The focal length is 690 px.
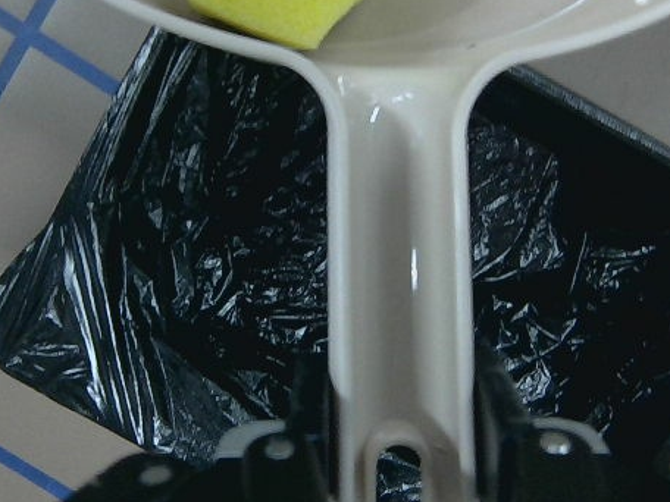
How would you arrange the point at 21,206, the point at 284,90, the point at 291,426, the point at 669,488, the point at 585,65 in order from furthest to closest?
1. the point at 21,206
2. the point at 585,65
3. the point at 284,90
4. the point at 291,426
5. the point at 669,488

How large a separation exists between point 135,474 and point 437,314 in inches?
2.89

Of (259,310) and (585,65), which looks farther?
(585,65)

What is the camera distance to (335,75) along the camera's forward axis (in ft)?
0.514

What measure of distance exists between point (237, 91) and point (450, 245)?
0.220 m

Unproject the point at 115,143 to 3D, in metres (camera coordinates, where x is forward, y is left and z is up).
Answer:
(0.326, 0.104, 0.051)

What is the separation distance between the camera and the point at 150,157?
0.332 m

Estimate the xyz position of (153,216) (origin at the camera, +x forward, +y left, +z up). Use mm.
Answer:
(336, 88, 17)

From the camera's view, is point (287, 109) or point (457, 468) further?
point (287, 109)

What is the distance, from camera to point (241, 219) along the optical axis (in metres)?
0.350

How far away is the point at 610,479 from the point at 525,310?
275 millimetres

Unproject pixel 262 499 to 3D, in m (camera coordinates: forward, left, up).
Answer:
(0.095, 0.010, -0.034)

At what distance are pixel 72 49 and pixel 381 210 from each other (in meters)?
0.311

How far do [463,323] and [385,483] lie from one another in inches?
8.14

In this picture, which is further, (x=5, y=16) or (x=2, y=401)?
(x=2, y=401)

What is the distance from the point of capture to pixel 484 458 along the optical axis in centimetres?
13.3

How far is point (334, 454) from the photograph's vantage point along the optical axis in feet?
0.478

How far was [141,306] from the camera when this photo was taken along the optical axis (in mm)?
337

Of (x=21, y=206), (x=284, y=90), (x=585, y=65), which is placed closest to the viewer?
(x=284, y=90)

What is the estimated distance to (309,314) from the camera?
0.357 meters

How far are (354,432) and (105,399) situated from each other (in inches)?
8.78

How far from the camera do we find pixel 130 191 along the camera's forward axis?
0.330 m

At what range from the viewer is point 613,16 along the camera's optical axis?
162 millimetres
